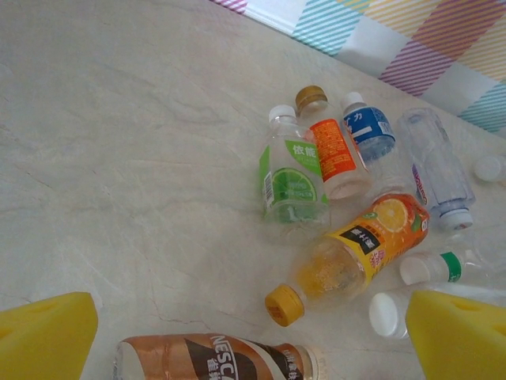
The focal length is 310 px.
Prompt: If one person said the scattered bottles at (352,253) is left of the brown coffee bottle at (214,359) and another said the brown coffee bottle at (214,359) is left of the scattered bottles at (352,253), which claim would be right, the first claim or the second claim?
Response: the second claim

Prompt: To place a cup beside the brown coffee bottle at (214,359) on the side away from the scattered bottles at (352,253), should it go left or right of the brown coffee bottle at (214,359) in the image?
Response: left

